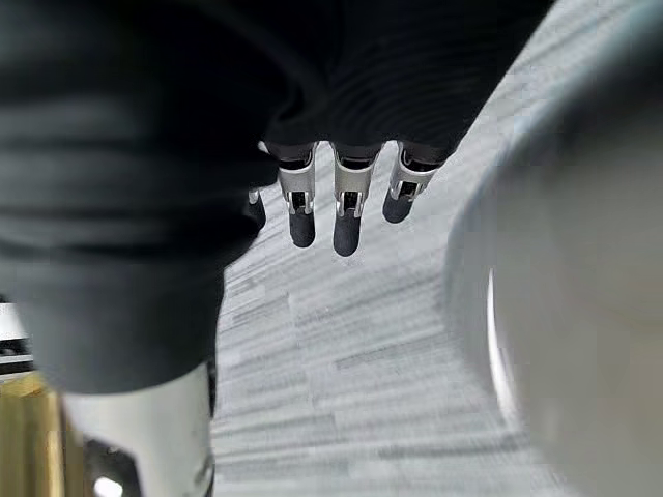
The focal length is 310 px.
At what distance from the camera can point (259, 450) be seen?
79.9 centimetres

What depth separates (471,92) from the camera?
6.4 centimetres

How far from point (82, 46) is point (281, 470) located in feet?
2.93

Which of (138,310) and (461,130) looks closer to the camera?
(138,310)

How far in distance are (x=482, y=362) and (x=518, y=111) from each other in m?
0.43

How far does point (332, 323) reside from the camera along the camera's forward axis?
28.00 inches

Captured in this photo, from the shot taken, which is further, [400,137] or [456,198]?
[456,198]

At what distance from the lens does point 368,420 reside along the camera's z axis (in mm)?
638

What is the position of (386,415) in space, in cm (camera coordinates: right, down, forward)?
(12.8, 30.6, 61.7)

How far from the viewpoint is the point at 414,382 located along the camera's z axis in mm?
592

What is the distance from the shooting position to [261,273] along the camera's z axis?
0.85 meters

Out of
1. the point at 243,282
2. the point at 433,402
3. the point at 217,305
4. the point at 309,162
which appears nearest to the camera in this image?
the point at 217,305

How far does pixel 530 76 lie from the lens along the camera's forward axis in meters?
0.53

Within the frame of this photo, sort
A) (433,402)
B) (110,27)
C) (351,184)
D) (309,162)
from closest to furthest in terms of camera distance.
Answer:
(110,27) → (309,162) → (351,184) → (433,402)

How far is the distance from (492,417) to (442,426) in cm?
8.6

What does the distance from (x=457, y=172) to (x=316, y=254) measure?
0.35 m

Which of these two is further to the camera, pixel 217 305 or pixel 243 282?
pixel 243 282

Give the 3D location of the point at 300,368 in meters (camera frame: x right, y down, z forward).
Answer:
(-0.051, 0.258, 0.750)

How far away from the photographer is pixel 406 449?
58.8cm

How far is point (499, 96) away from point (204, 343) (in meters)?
0.67

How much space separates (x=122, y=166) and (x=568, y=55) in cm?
70.1

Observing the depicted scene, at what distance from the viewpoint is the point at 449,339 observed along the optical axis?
1.850 feet

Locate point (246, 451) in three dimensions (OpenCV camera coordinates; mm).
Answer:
(-200, 505, 826)
